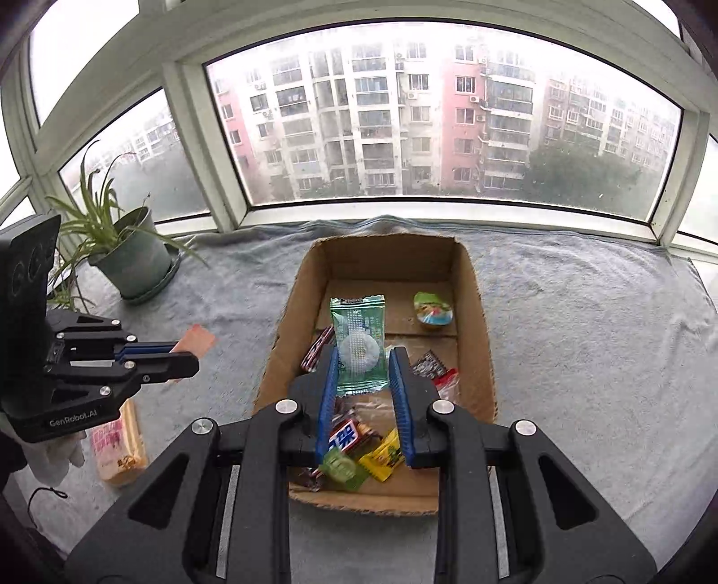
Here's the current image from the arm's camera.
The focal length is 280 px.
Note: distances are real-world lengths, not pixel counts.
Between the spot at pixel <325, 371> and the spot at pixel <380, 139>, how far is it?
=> ~0.362 metres.
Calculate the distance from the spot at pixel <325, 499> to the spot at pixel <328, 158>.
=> ~0.425 metres.
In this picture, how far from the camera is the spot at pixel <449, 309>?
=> ~0.279 metres.
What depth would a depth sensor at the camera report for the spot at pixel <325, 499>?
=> ~0.150 metres.
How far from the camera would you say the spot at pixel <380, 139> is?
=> ~0.365 metres.
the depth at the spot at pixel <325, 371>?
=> ~0.102 metres.
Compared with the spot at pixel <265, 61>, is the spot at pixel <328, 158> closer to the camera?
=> Nope.
